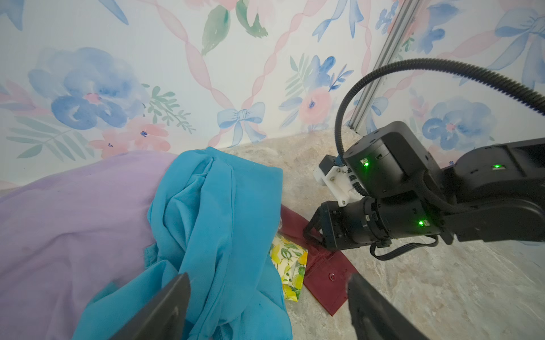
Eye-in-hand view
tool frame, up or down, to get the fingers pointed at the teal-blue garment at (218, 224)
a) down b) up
a
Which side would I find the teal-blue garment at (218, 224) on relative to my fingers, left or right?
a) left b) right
a
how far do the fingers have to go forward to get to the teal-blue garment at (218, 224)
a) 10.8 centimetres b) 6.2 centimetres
a
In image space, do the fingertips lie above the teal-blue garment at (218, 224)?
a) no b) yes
a
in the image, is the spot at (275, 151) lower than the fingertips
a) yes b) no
b
